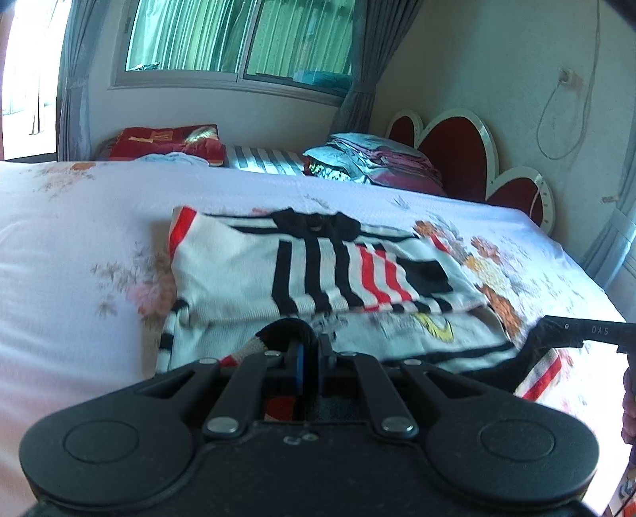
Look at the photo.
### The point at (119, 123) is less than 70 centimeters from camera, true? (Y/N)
N

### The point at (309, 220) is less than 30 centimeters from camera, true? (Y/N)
N

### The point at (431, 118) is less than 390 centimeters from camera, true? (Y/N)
Y

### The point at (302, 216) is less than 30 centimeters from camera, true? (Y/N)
N

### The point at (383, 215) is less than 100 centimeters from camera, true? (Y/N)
Y

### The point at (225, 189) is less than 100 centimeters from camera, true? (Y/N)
Y

